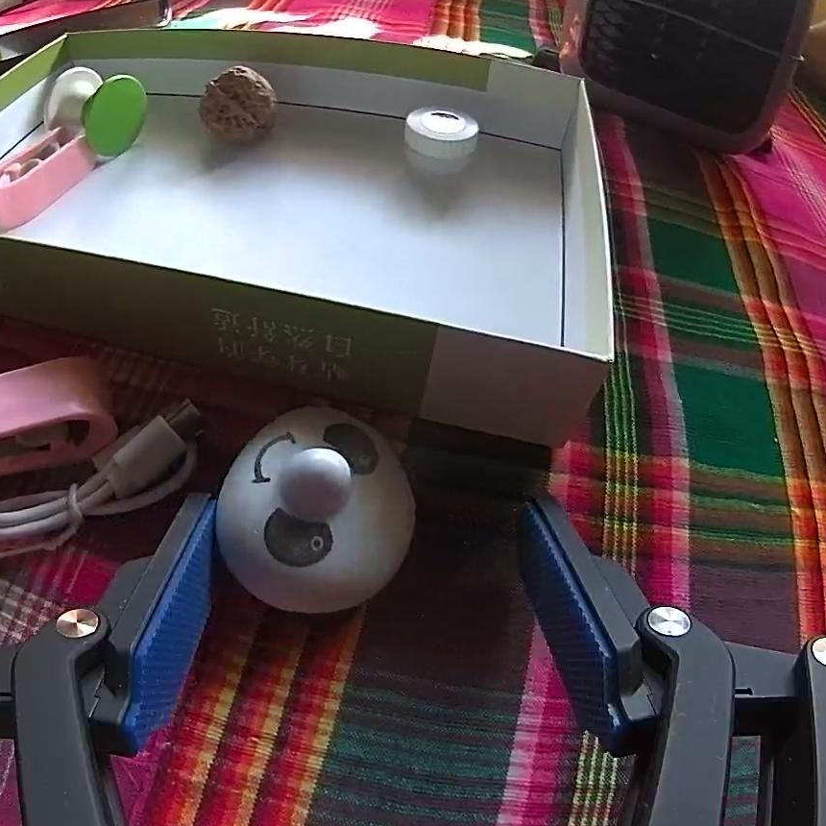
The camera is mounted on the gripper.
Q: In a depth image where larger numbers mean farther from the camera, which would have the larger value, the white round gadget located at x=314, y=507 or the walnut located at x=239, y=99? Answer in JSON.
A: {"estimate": "the walnut"}
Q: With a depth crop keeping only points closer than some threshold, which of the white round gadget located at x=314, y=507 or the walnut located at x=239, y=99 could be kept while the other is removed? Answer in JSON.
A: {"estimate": "the white round gadget"}
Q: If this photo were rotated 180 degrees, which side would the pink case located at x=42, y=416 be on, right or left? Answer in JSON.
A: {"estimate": "right"}
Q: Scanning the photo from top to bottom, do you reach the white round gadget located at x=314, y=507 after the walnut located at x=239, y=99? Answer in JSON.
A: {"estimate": "yes"}
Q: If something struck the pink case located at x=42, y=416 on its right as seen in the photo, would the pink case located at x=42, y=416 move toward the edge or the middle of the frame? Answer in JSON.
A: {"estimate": "the edge"}
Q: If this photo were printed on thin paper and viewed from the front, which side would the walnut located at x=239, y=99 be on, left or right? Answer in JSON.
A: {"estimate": "left"}
